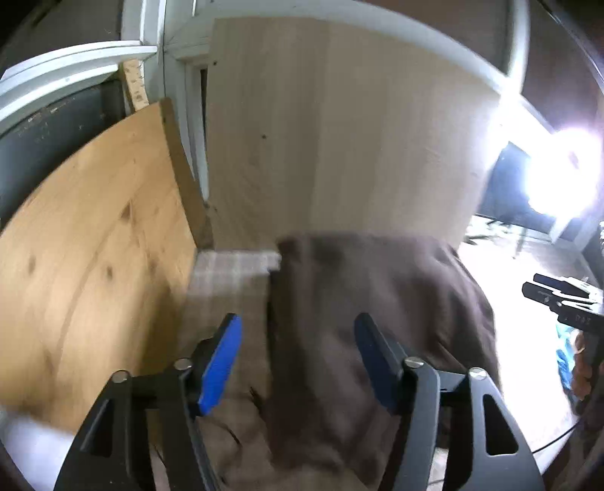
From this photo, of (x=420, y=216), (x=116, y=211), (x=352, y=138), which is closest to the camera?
(x=116, y=211)

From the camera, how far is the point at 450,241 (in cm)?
47.0

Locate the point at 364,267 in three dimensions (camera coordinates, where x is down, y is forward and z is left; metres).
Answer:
(0.013, 0.230, -0.064)

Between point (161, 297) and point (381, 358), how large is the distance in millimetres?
293

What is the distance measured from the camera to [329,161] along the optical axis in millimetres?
361

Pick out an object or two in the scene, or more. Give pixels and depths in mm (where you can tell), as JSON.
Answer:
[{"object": "orange-tan knotty pine board", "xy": [94, 264]}, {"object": "dark brown garment", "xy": [378, 302], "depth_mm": 207}, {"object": "pale checked cloth", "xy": [230, 272], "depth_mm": 391}]

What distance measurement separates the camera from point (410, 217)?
42.9 centimetres

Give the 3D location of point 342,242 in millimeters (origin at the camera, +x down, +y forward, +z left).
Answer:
(-14, 254, -46)

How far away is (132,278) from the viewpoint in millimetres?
213

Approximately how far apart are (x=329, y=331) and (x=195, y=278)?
280 millimetres

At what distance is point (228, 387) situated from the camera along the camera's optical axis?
0.257 m

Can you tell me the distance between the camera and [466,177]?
375mm

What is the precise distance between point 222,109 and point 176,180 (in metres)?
0.137

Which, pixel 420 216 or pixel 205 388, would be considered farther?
pixel 420 216

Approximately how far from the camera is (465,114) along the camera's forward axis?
298 millimetres

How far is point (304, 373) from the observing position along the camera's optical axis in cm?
15.9

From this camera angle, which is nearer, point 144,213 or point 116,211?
point 116,211

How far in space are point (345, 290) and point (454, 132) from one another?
0.377m
